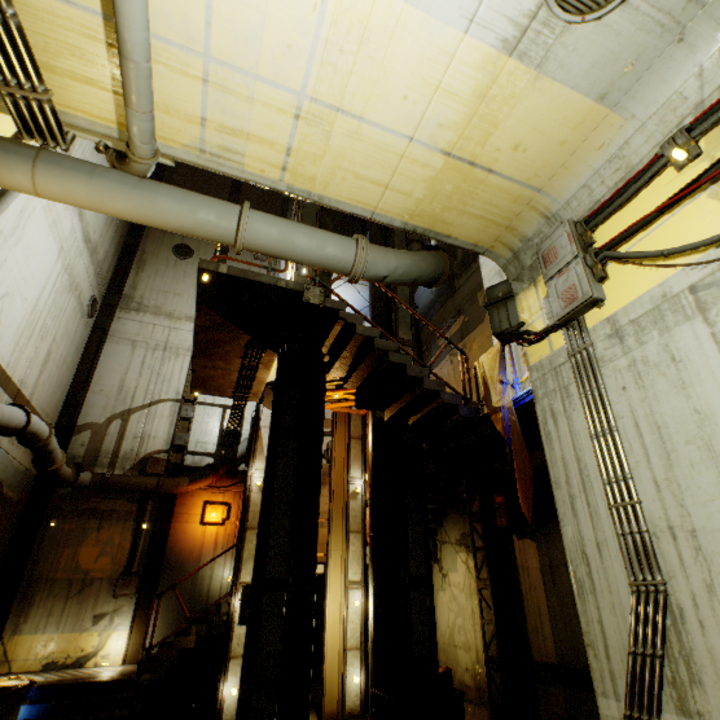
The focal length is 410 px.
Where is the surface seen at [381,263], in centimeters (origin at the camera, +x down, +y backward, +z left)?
(-127, -549, -30)

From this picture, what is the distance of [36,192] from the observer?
4.48 meters

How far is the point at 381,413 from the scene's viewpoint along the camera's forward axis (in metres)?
10.7

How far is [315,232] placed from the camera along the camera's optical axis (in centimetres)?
524

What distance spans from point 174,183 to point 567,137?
19.8m

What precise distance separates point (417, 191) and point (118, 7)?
124 inches

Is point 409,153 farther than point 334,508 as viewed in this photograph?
No

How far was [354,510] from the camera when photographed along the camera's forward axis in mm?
13115

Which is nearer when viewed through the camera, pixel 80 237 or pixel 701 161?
pixel 701 161

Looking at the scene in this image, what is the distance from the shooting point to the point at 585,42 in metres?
3.60

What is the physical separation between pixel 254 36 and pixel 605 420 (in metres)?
4.78

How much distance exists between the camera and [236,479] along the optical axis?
14.8m

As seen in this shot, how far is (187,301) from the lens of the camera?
17321 millimetres

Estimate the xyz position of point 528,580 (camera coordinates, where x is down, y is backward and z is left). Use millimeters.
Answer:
(4889, -8956, -3754)

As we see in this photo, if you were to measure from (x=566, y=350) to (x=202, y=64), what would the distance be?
15.3 feet

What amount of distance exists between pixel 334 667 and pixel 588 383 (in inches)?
426

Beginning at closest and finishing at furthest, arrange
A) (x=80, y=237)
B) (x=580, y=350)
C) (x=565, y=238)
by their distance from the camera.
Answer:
(x=580, y=350) → (x=565, y=238) → (x=80, y=237)

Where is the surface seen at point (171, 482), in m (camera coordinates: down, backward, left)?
(3.88, -13.40, 5.93)

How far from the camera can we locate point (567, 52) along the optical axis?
3.68 meters

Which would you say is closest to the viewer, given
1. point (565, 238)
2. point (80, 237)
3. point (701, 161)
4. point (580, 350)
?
point (701, 161)

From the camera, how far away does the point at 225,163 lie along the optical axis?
4767 millimetres

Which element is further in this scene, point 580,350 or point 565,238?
point 565,238

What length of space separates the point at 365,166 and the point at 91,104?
2.78 meters
